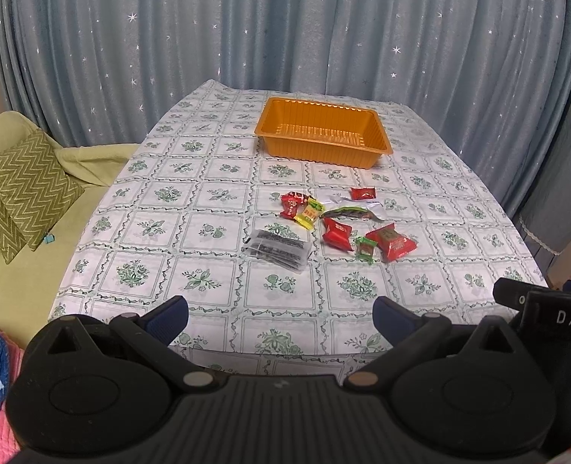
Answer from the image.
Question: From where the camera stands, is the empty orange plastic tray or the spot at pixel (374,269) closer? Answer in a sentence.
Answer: The spot at pixel (374,269) is closer.

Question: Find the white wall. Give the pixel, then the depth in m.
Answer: This image doesn't seem to have a white wall in it.

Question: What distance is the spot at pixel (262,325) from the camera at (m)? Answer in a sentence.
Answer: The depth is 0.311 m.

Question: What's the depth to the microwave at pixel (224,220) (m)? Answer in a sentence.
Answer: I can't spot any microwave.

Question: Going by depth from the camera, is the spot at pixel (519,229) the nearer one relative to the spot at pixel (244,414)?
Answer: No

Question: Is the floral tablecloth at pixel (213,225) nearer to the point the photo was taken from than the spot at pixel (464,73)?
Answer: Yes

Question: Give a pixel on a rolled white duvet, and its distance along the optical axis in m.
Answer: The camera can't see the rolled white duvet from here.

